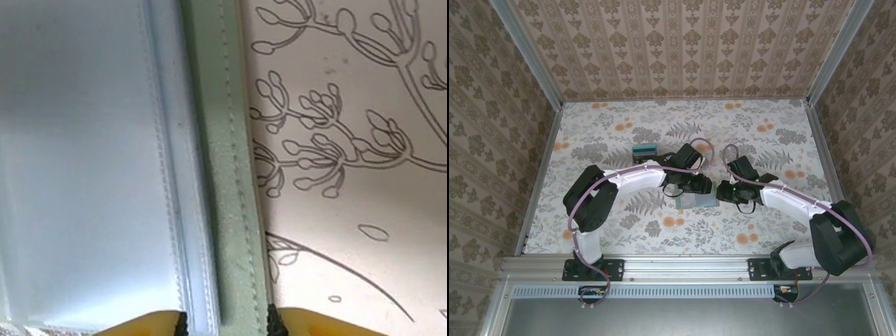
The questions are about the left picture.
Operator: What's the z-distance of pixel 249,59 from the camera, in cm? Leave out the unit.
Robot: 12
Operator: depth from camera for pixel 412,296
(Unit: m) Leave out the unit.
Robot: 0.12
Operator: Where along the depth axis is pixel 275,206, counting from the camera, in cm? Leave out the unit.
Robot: 13
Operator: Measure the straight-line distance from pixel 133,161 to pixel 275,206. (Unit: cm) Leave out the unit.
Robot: 4
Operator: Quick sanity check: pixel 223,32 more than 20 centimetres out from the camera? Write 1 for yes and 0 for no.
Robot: 0
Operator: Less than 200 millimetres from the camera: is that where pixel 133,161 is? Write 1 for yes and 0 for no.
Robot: 1
